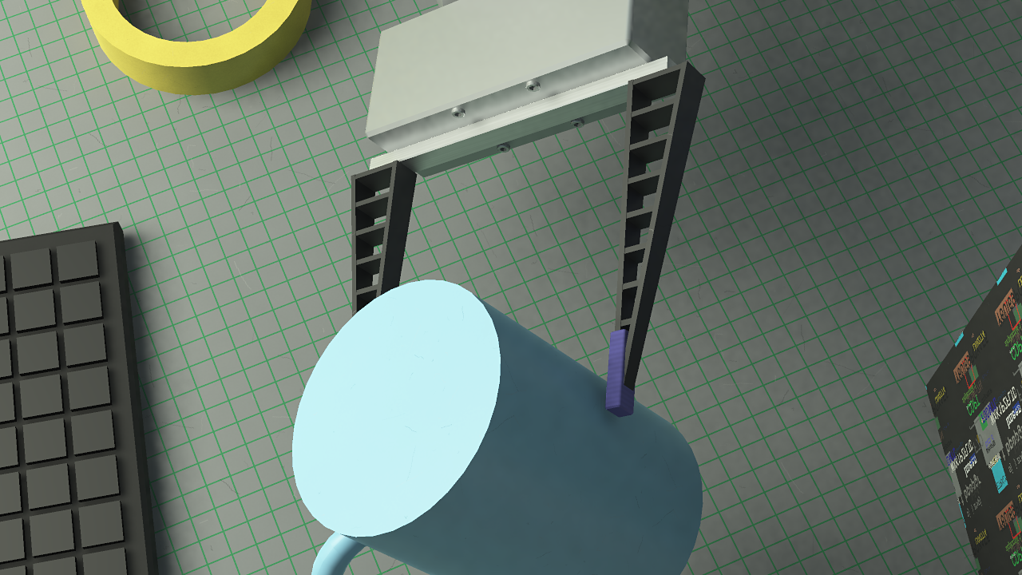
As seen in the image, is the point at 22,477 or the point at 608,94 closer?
the point at 608,94

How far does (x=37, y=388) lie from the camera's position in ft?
2.147

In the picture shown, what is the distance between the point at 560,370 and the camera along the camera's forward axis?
495 millimetres

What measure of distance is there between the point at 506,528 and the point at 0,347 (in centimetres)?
28.0

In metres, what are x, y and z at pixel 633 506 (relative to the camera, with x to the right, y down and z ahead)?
(0.038, 0.068, 0.508)

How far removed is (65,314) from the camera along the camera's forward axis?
2.190 feet

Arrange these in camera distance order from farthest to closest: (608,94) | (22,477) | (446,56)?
(22,477)
(446,56)
(608,94)

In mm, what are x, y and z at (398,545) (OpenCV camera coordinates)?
(-33, 75, 473)

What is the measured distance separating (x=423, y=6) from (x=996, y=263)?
0.278 metres

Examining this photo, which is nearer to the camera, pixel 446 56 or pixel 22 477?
pixel 446 56

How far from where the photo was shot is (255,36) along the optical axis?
71.2 cm

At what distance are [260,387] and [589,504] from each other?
22.1cm

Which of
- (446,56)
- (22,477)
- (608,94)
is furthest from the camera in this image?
(22,477)

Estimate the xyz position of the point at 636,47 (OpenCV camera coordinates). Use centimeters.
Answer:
(4.2, -8.1, 54.8)

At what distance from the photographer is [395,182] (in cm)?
61.1

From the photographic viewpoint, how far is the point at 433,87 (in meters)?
0.599

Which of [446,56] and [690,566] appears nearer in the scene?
[446,56]

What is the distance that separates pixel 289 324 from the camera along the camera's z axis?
684 millimetres

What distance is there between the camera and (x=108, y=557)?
627mm

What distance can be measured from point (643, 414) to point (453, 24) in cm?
17.1

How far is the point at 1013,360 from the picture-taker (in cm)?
56.9

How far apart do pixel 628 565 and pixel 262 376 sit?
21.9 centimetres

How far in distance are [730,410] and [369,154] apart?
19.3 centimetres
